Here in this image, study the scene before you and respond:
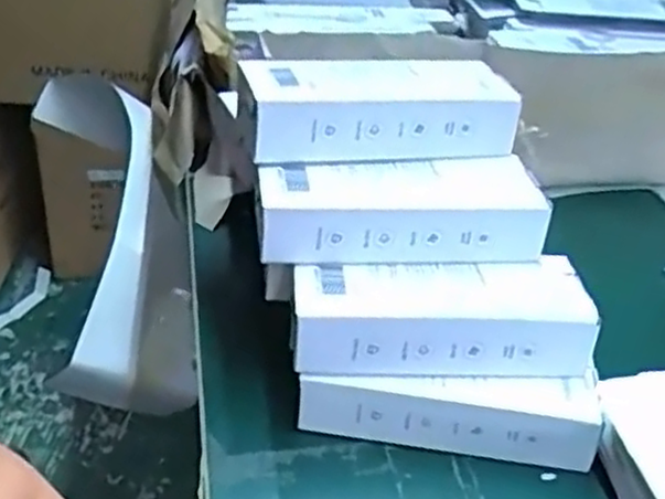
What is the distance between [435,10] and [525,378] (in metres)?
0.596

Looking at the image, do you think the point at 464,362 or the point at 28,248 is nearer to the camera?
the point at 464,362

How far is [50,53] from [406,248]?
1.287m

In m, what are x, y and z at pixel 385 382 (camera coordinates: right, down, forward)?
(0.029, 0.072, 0.440)

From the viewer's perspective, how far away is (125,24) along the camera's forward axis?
1.482m

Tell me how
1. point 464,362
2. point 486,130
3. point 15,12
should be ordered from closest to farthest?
point 464,362
point 486,130
point 15,12

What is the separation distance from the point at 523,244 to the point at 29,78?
4.383 ft

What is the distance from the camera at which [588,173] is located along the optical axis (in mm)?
706

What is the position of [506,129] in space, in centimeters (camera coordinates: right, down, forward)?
(10.6, -7.3, 49.5)

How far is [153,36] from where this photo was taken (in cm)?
148.3

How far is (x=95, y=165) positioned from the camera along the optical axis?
1.653m

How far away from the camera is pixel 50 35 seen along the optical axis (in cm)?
152.2

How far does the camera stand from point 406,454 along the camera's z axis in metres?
0.451

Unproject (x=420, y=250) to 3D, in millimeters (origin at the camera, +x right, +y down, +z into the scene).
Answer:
(49, 0, 456)

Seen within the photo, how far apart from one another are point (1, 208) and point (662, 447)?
1607mm

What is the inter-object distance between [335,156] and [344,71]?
6.7 cm

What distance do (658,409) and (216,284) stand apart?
0.295 meters

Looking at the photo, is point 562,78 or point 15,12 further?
point 15,12

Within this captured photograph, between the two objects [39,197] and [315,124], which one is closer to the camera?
[315,124]

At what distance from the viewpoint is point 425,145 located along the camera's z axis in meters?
0.483

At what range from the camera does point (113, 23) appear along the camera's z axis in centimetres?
148.4

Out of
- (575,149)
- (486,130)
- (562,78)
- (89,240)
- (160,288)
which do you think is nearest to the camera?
(486,130)

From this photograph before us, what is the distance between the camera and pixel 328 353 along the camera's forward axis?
0.428 metres
